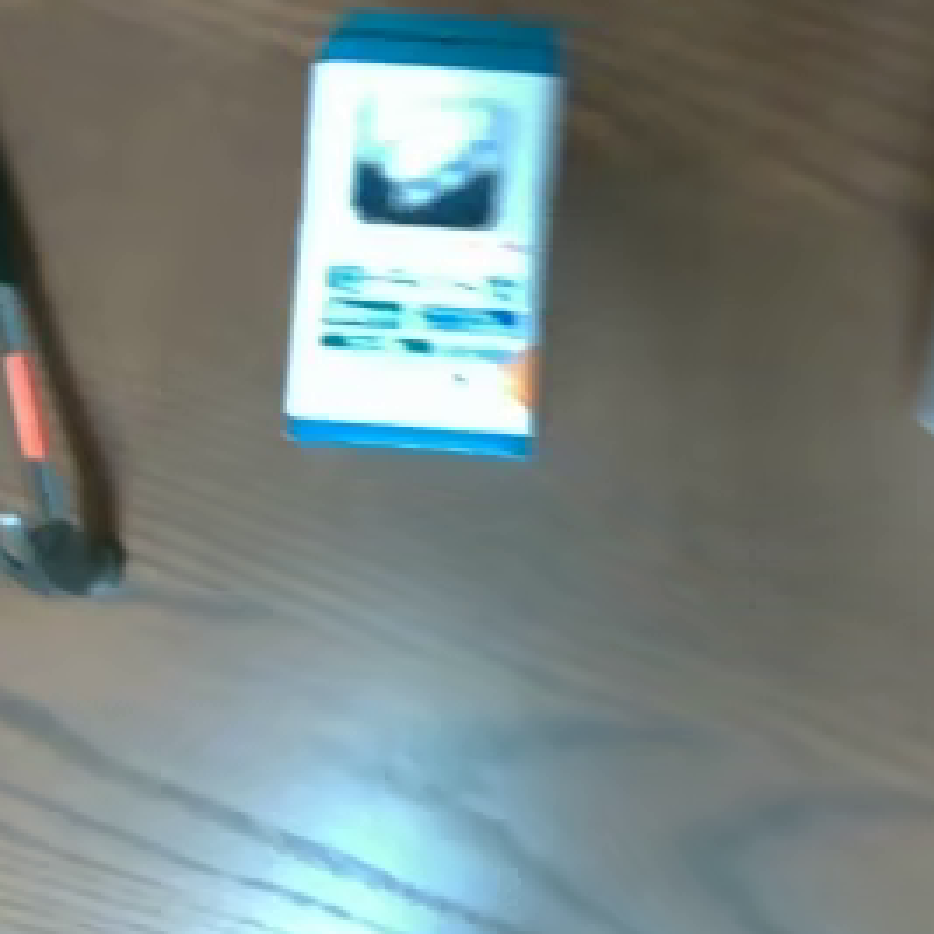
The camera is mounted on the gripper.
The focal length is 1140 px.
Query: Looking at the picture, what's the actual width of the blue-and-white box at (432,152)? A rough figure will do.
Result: 8 cm
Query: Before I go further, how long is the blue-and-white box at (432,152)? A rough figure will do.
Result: 15 cm
